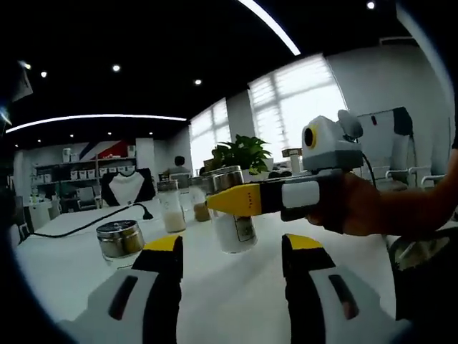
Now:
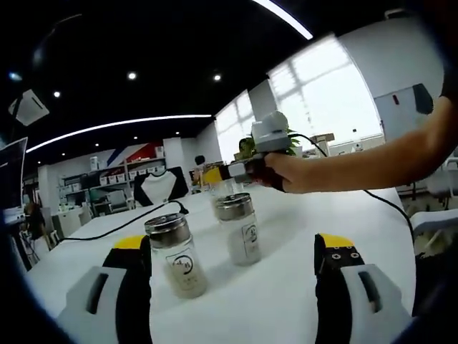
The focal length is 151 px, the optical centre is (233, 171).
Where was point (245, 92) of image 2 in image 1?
[223, 100]
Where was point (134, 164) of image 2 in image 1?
[105, 161]
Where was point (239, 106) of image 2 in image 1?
[215, 113]
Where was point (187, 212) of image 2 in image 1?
[151, 217]
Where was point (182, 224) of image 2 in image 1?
[136, 233]
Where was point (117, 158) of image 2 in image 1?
[90, 153]
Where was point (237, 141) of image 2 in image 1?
[209, 148]
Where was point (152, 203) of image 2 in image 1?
[118, 203]
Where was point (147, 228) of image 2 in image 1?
[98, 235]
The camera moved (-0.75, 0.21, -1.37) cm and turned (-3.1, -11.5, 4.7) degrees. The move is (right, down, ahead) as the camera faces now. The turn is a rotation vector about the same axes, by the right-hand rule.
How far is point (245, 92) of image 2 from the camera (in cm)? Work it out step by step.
In image 1: (223, 100)
Lens distortion: too large to triangulate
Depth by eye ≈ 323.2 cm
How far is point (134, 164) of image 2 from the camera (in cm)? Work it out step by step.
In image 1: (105, 161)
Lens distortion: too large to triangulate
Depth by eye ≈ 413.1 cm
